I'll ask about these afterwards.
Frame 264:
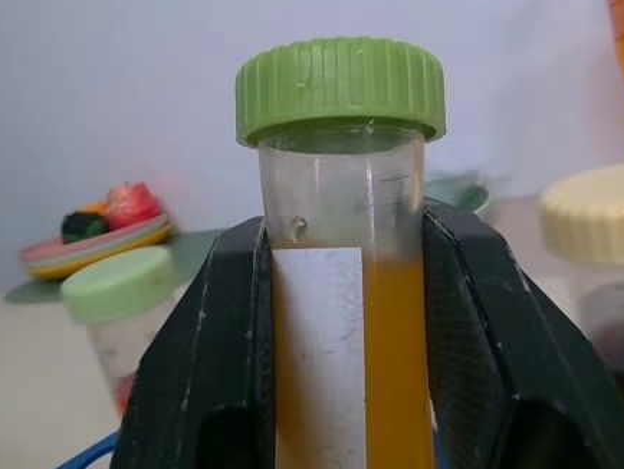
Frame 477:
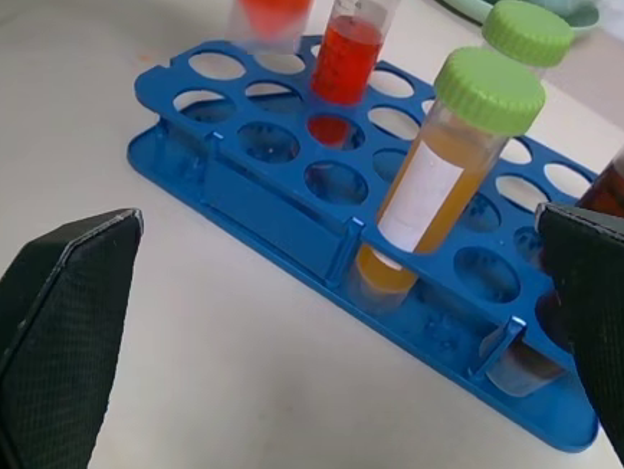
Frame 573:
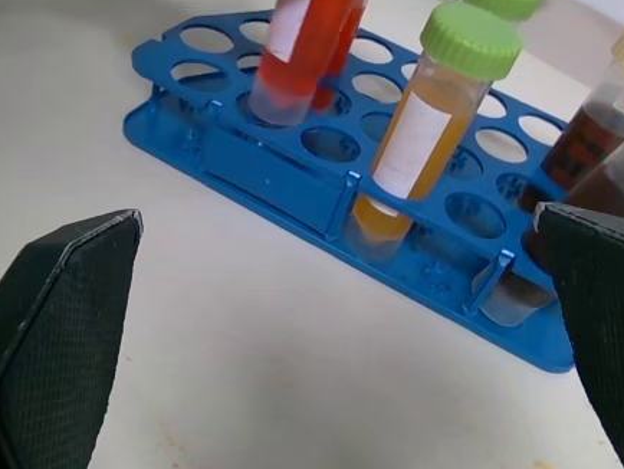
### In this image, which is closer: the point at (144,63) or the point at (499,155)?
It's the point at (144,63).

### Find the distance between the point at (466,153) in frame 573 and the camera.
28.1 cm, roughly.

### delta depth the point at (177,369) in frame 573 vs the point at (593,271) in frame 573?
Estimated 12.5 cm.

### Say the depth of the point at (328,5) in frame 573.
The depth is 20.9 cm.

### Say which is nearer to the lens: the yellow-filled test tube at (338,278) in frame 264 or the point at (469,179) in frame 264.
Going with the yellow-filled test tube at (338,278) in frame 264.

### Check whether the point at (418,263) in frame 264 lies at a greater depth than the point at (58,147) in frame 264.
no

